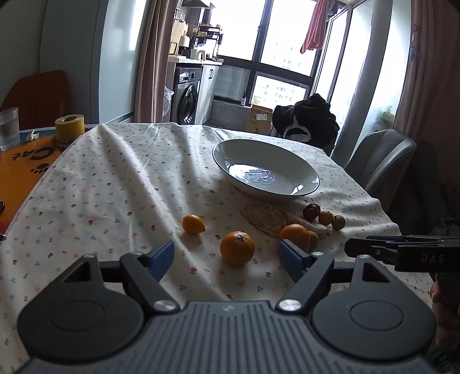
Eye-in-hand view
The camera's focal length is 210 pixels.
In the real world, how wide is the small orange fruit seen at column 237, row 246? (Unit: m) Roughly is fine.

~0.04 m

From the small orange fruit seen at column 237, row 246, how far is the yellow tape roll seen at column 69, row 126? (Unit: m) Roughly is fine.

~0.46 m

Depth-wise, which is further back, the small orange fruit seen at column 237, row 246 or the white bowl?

The white bowl

